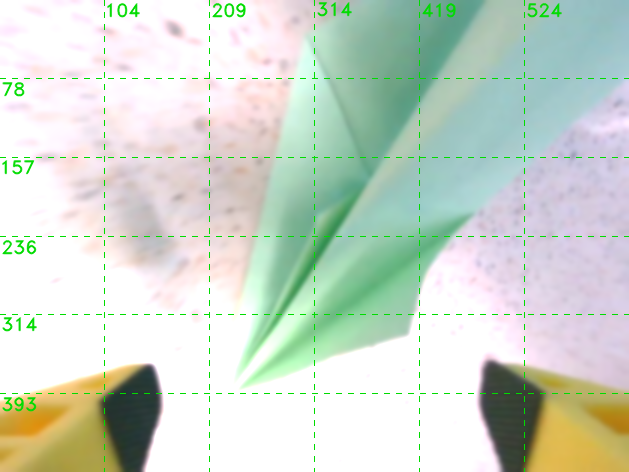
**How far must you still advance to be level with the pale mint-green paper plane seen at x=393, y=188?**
roughly 6.6 cm

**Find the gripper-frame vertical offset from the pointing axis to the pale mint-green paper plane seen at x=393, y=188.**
2.7 cm up

